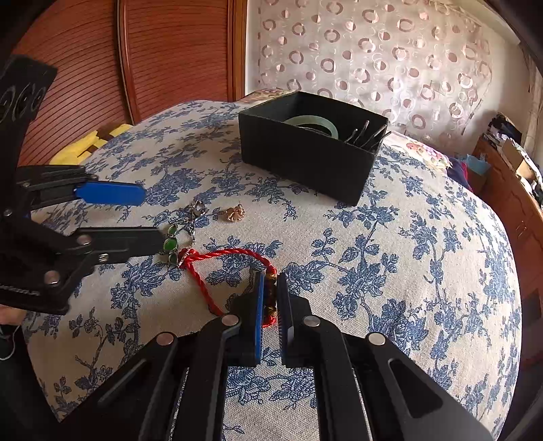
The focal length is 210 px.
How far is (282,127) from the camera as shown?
0.522 ft

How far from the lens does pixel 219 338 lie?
0.220 feet

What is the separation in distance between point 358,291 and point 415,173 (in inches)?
8.17

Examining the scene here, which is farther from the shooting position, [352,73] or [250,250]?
[352,73]

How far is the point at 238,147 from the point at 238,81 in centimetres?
127.2

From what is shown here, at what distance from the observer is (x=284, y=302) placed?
0.299 feet

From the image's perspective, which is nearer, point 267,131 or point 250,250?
point 250,250

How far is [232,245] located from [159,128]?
0.923ft

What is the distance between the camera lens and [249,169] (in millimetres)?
206

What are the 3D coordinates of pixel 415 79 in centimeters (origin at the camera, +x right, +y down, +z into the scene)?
(124.9, -128.9, 111.6)

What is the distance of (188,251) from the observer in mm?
141

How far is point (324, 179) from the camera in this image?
173mm

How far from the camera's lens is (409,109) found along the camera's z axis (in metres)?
1.346

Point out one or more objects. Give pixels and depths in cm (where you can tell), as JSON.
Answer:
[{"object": "red cord bracelet", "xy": [221, 255]}, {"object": "blue-flowered bedspread", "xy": [407, 244], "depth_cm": 15.1}, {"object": "wooden headboard", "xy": [153, 58]}, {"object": "pale green bangle", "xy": [314, 123]}]

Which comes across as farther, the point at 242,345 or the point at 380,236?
the point at 380,236

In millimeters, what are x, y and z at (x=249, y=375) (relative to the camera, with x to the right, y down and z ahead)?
(-11, 80, 93)

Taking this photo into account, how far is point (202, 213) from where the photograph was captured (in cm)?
16.5

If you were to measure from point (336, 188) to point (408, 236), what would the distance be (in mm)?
79
